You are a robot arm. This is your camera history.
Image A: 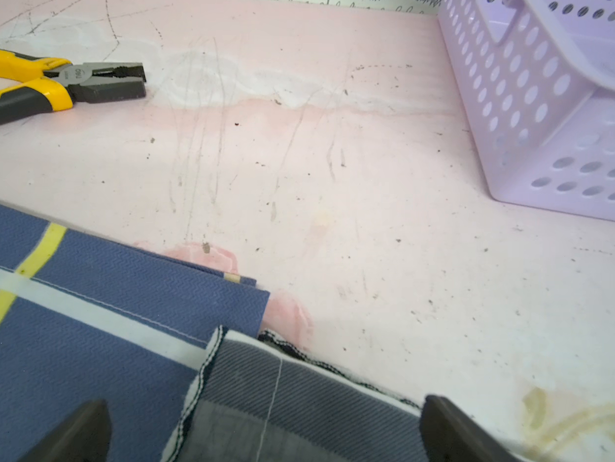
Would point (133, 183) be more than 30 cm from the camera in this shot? No
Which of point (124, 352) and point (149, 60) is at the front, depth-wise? Point (124, 352)
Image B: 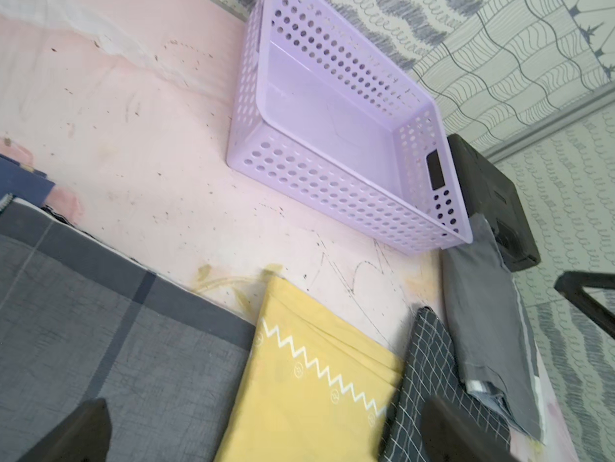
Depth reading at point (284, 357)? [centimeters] 27 cm
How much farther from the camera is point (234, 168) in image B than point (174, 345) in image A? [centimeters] 21 cm
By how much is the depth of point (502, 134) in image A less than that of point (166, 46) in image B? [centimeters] 12 cm
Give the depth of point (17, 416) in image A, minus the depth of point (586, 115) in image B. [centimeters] -64 cm
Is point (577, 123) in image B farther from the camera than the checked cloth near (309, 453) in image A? Yes
